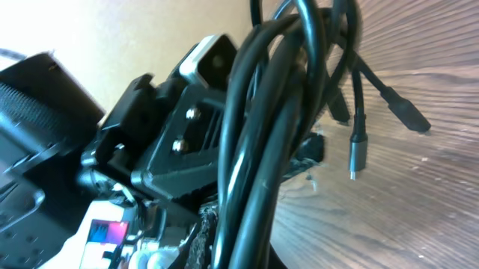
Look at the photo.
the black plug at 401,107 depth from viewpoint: 241 millimeters
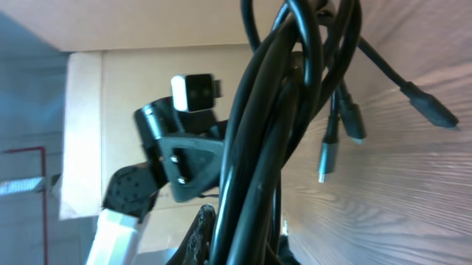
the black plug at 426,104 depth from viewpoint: 254 millimeters
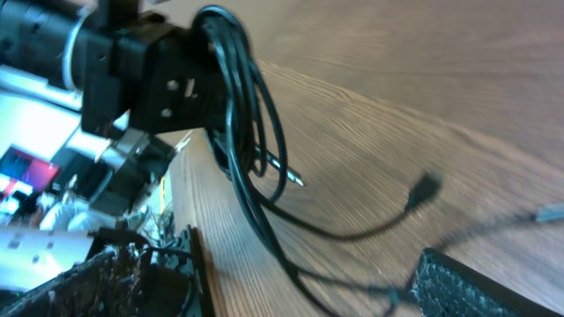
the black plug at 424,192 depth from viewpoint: 277 millimeters
